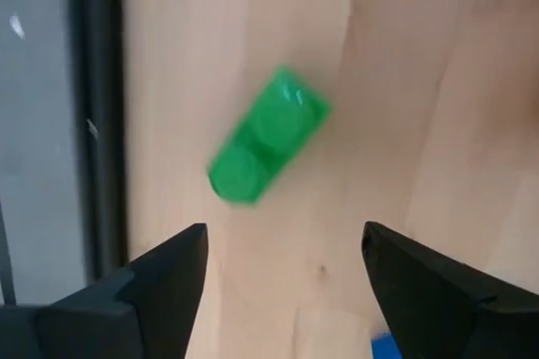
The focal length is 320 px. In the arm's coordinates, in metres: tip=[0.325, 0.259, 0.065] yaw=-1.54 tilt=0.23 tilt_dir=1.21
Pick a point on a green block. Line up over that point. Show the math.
Green block: at (283, 119)
Spot straight below the gripper: (307, 184)
Gap right in the image ≈ -0.008 m
Gap up in the image ≈ 0.037 m
Image right, in the arm's axes = (cos(yaw), sin(yaw)) = (cos(-1.54), sin(-1.54)) = (0.031, -1.000)
Image up, in the arm's axes = (-sin(yaw), cos(yaw)) = (1.000, 0.031)
Move = gap right × image right + gap up × image up = -0.008 × (0.031, -1.000) + 0.037 × (1.000, 0.031) = (0.037, 0.009) m
Goal = tip + move = (0.325, 0.259) + (0.037, 0.009) = (0.362, 0.268) m
Distance to move = √(0.037² + 0.009²) = 0.038 m
Lined up before moving (within 0.02 m)? 0.038 ≥ 0.02, so no
